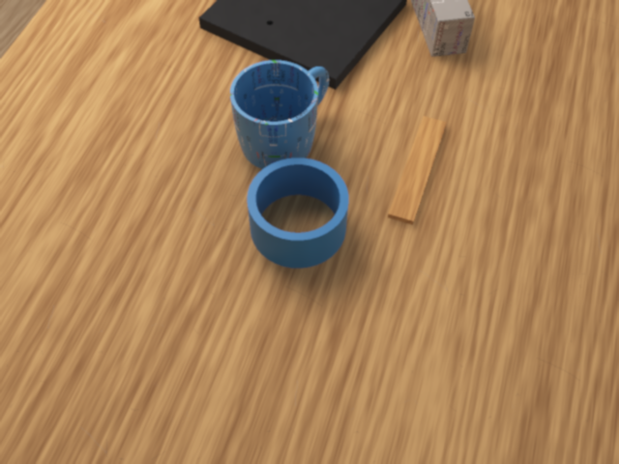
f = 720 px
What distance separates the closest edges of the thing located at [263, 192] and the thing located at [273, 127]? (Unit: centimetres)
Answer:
2 cm
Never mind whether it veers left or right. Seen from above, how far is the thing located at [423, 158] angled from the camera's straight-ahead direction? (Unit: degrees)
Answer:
19 degrees
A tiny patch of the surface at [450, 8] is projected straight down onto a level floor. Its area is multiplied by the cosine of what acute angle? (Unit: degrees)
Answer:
0 degrees
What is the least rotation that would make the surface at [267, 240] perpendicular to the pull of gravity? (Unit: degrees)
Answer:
90 degrees
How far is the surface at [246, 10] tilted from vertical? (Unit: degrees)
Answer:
90 degrees
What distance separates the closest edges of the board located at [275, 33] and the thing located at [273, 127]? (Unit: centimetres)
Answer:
3 cm
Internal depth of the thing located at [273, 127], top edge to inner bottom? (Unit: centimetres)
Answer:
7 cm
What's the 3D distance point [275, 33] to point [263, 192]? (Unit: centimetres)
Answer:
23 cm
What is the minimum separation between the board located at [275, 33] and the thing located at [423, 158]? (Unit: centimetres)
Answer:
10 cm
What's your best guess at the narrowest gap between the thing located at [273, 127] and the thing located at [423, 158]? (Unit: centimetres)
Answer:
10 cm
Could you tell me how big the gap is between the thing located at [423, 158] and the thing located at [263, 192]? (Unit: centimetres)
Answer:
4 cm
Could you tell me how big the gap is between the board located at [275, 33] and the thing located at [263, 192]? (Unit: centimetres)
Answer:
14 cm
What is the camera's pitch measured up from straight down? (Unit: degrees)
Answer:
33 degrees
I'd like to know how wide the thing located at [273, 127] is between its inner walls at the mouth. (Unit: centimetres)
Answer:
8 cm
